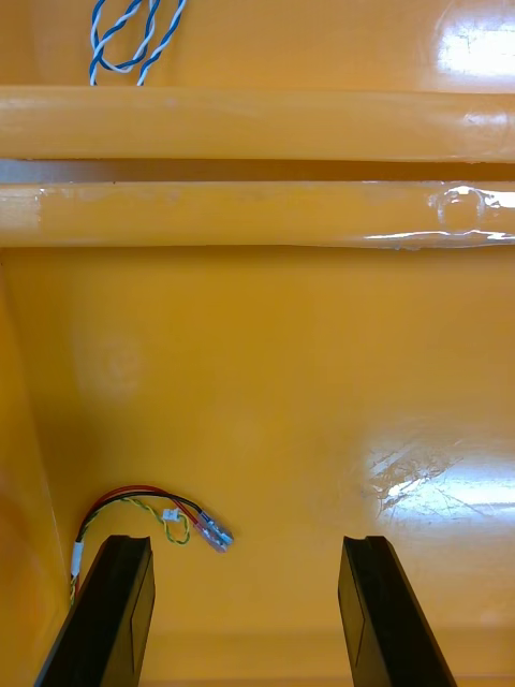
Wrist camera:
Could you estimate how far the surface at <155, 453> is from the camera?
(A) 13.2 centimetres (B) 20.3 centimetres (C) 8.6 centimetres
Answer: (B)
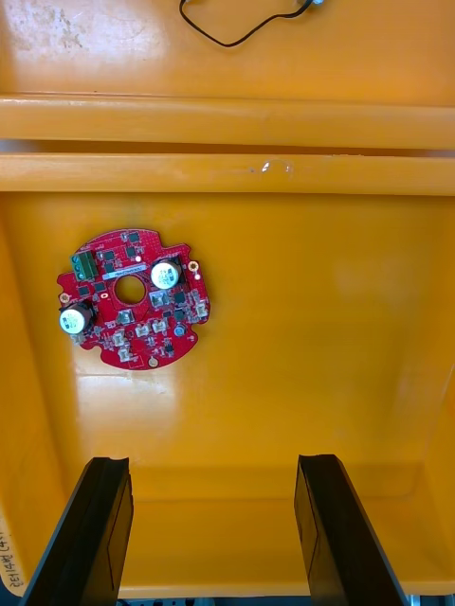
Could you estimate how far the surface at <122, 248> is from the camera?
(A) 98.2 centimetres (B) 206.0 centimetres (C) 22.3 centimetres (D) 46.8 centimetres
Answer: (C)
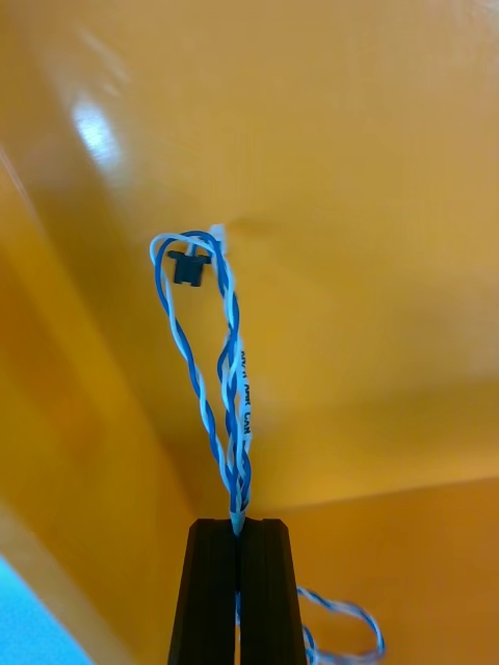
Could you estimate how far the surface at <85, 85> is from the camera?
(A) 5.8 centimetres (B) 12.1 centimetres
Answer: (B)
